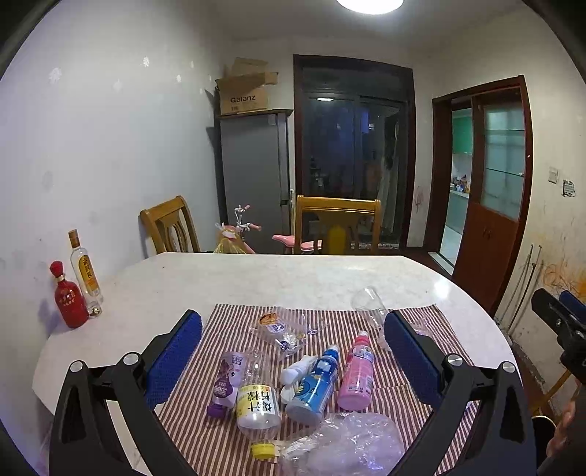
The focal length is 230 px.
Prompt: Please tell me the depth of the surface at (193, 237) as seen from the camera. Answer in millimeters.
Response: It's roughly 1324 mm from the lens.

Prompt: Please tell me the depth of the surface at (203, 339) as seen from the camera. Answer in millimeters.
Response: It's roughly 448 mm from the lens.

Prompt: Please tell me the depth of the surface at (447, 365) as seen from the camera. Answer in millimeters.
Response: It's roughly 60 mm from the lens.

